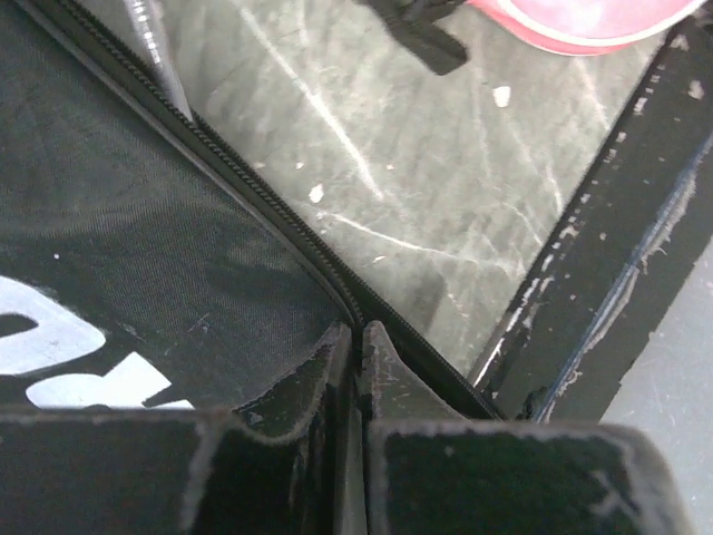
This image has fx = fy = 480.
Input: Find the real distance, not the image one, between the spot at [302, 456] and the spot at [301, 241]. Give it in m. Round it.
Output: Somewhere around 0.18 metres.
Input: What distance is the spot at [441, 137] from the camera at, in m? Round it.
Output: The spot at [441, 137] sits about 0.24 metres away.
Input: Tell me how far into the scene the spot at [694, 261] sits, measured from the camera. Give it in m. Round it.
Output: It's about 0.31 metres away.
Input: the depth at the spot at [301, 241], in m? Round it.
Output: It's roughly 0.22 metres from the lens.
